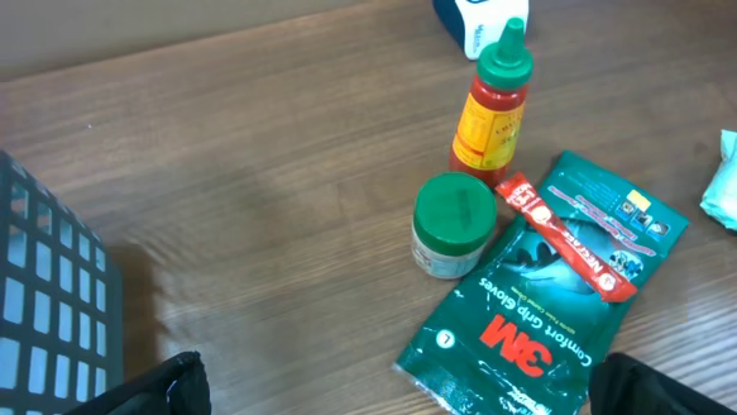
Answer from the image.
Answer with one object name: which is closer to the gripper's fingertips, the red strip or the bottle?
bottle
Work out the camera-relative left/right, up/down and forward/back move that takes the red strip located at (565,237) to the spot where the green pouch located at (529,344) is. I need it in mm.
left 47; down 90; back 42
